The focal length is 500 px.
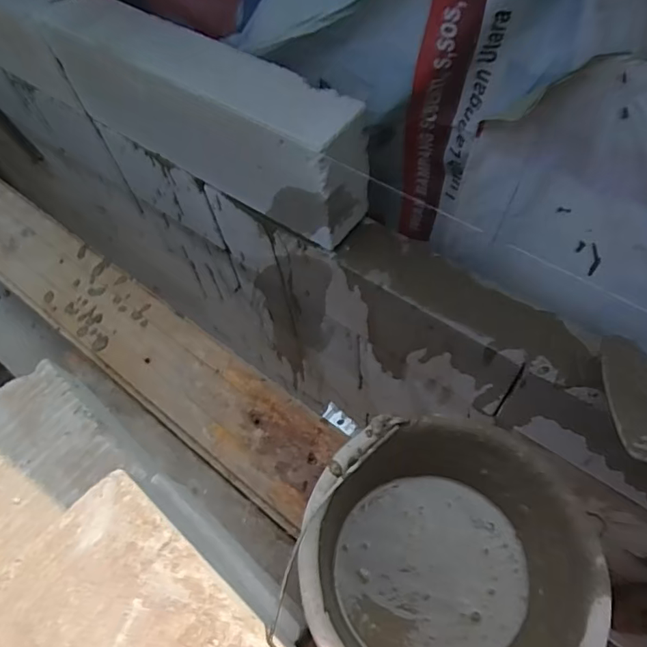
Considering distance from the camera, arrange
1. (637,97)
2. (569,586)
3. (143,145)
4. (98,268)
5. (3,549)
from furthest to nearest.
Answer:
1. (143,145)
2. (98,268)
3. (637,97)
4. (3,549)
5. (569,586)

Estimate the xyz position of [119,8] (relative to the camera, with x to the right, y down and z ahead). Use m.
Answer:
(-0.316, -0.488, 0.771)

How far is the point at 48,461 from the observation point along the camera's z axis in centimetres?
50.6

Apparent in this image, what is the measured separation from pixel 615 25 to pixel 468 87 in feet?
0.668

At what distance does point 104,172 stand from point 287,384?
80.0 centimetres

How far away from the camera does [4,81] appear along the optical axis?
3.623 ft

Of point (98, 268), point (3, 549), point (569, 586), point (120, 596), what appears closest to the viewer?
point (120, 596)

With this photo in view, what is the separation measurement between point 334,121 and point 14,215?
1.975ft

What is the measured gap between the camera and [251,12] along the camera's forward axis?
28.04 inches

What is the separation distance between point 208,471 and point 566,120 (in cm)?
61.5

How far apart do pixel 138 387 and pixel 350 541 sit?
352mm

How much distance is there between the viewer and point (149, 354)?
2.306 ft

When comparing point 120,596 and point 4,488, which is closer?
point 120,596

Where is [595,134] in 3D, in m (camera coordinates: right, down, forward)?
(0.336, -0.234, 0.612)

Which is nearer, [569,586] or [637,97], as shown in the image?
[569,586]

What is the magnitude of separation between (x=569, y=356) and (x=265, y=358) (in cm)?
106.5

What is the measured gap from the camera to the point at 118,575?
364 mm

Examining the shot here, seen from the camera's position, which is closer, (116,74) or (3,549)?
(3,549)

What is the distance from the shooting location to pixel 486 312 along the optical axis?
0.701 meters

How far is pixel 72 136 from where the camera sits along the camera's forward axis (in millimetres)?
1126

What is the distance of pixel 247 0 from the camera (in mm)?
701

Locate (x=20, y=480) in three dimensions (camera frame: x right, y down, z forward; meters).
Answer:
(-0.298, 0.155, 0.498)

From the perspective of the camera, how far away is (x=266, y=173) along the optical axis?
0.704 meters
